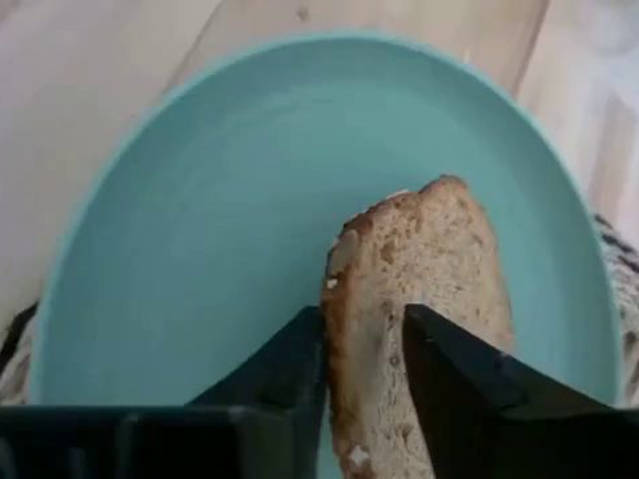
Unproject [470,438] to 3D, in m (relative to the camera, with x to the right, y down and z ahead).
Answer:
(0.024, 0.032, 0.068)

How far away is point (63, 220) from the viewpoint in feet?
0.418

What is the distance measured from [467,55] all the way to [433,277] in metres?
0.138

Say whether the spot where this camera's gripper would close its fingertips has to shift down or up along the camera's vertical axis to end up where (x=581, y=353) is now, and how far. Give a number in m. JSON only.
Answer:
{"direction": "down", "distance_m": 0.029}

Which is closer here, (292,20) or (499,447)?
(499,447)

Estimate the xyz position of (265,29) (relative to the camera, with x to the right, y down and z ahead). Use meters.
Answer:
(-0.020, -0.078, 0.161)

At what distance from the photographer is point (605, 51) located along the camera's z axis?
252 mm

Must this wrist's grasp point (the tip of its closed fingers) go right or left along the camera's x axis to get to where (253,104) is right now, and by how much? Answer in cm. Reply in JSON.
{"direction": "left", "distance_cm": 3.2}

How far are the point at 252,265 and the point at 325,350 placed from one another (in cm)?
5.5

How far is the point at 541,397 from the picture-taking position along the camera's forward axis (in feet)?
0.197

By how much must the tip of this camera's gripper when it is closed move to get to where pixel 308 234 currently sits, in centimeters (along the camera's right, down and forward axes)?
(-1.7, -2.1, 4.3)

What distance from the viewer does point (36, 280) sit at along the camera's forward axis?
12.3cm

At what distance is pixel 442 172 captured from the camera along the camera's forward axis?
16.5cm

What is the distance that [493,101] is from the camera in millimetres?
160

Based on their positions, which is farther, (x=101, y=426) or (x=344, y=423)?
(x=344, y=423)

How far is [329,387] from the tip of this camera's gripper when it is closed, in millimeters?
23

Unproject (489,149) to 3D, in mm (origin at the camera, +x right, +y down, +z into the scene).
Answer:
(67, -35, 168)

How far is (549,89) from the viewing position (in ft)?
0.742

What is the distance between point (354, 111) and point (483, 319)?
0.079m

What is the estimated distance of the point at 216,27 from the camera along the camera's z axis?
6.04 inches

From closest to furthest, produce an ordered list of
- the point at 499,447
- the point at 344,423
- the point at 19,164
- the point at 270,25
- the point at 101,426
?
the point at 101,426 → the point at 499,447 → the point at 344,423 → the point at 19,164 → the point at 270,25

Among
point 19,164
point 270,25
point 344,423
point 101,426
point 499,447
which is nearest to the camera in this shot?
point 101,426

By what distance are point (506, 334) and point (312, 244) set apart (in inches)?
2.79

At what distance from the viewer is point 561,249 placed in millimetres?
180

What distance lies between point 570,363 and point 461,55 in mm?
147

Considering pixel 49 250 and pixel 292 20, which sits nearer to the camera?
pixel 49 250

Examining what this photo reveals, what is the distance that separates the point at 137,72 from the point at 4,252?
0.067 m
